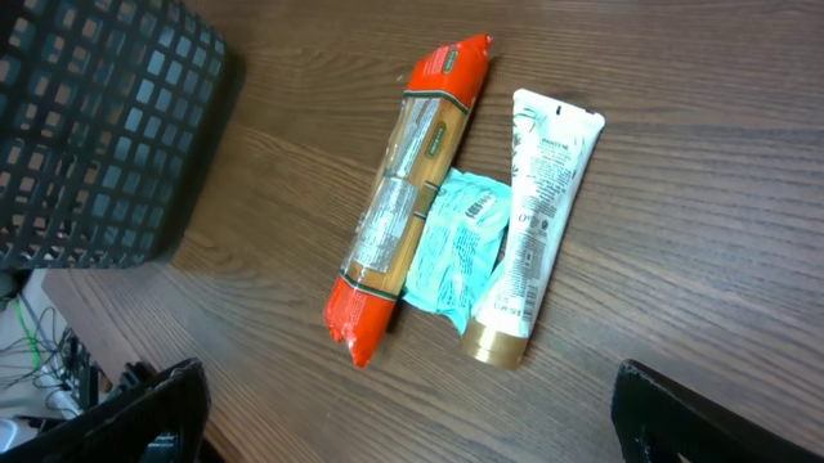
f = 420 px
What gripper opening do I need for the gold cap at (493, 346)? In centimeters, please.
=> 2.5
